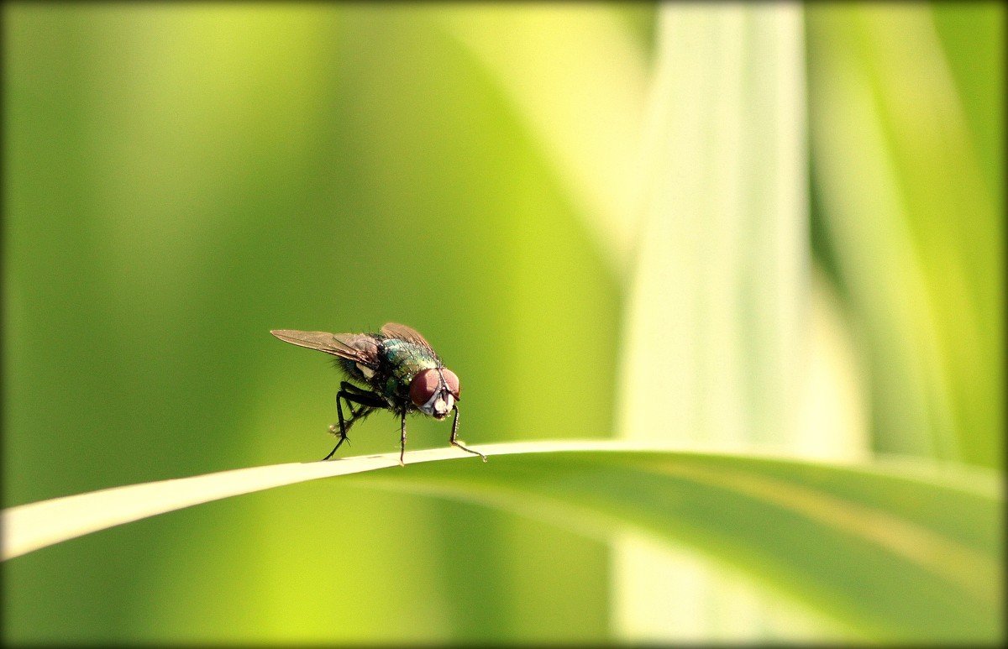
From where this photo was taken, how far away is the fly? 4.6 cm.
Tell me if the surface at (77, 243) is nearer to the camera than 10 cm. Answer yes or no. Yes.
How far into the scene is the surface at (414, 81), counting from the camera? 5.6 cm.
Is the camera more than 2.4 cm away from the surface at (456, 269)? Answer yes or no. Yes.
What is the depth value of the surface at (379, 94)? 5.5 cm.
